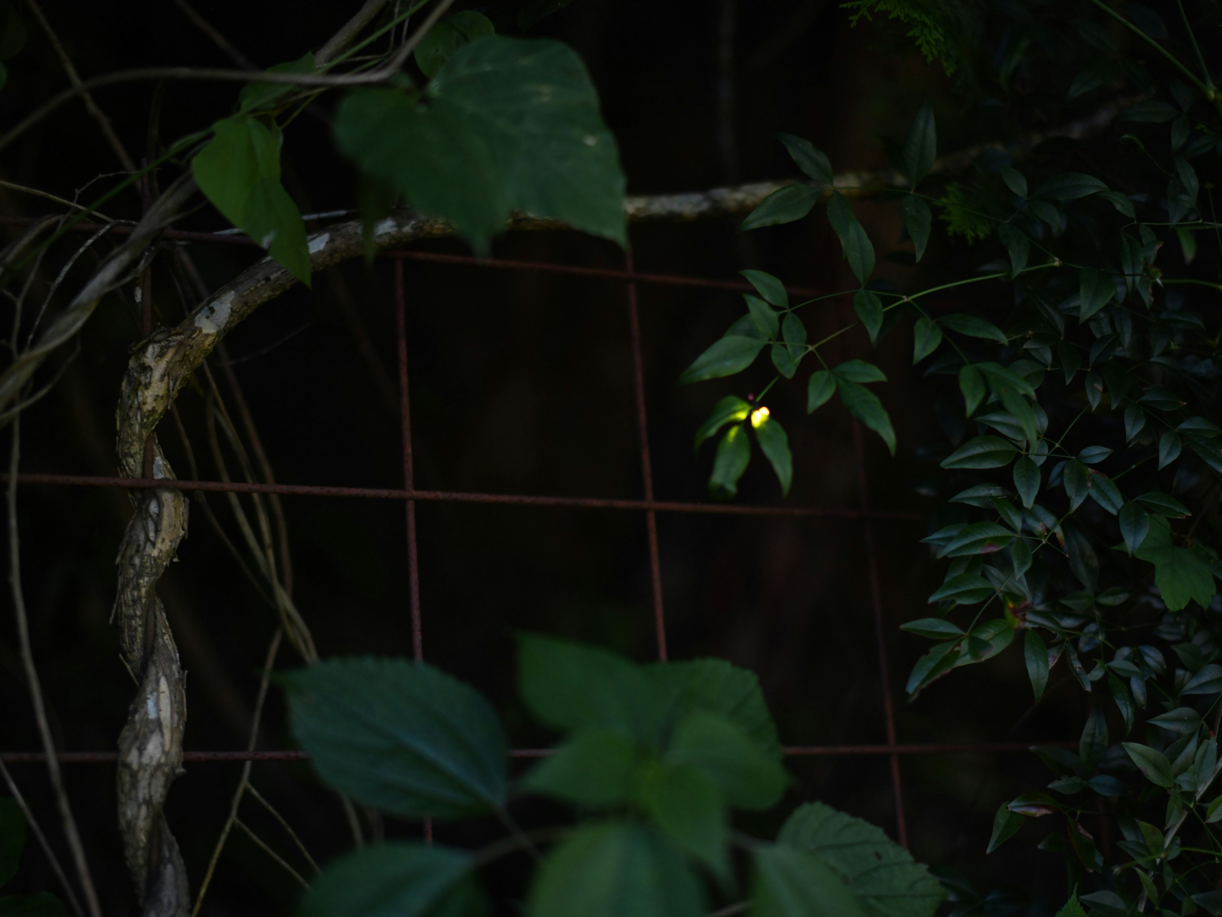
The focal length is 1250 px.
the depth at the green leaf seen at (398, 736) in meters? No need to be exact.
0.49
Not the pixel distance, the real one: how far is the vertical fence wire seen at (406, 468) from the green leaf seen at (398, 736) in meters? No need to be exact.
0.33
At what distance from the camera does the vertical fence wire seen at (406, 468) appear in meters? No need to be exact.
0.79
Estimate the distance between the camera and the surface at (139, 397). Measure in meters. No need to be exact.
0.68
